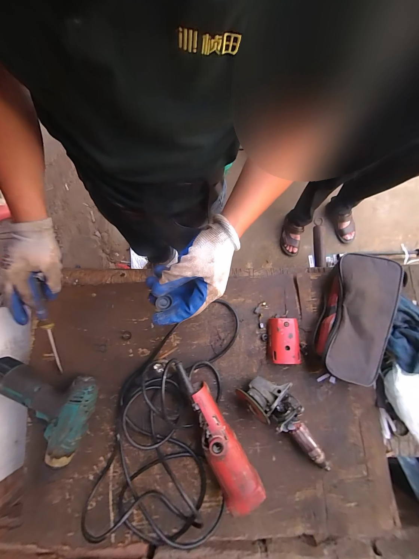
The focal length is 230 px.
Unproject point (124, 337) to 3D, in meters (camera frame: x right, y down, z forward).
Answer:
(-0.172, 0.117, 0.465)

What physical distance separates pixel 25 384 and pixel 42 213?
304 mm

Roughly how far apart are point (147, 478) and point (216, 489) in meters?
0.129

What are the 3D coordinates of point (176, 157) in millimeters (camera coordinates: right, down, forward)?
(-47, -170, 323)

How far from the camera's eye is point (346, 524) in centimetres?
41.5

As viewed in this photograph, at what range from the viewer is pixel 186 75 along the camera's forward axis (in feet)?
0.710

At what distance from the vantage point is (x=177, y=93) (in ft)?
0.761

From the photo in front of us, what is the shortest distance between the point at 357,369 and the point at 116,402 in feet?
1.461

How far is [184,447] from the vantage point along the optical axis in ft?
1.415

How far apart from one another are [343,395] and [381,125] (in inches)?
32.95

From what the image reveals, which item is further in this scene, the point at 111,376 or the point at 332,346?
the point at 111,376

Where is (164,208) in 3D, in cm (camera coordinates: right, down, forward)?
(-8.0, -12.7, 41.3)

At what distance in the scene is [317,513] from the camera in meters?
0.416

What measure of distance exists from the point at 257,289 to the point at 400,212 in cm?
139.8

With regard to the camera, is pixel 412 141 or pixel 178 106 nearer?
pixel 178 106

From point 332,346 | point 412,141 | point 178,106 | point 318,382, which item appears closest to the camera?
point 178,106

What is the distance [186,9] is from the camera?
168 millimetres

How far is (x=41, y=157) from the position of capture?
374 mm

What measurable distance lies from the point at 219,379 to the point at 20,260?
395mm

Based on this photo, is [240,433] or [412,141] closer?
[240,433]

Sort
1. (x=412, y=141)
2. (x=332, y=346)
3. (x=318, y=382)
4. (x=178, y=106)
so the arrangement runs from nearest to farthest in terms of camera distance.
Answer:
1. (x=178, y=106)
2. (x=332, y=346)
3. (x=318, y=382)
4. (x=412, y=141)

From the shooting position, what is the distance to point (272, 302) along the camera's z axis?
1.586 ft

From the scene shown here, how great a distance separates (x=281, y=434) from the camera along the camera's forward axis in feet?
1.435
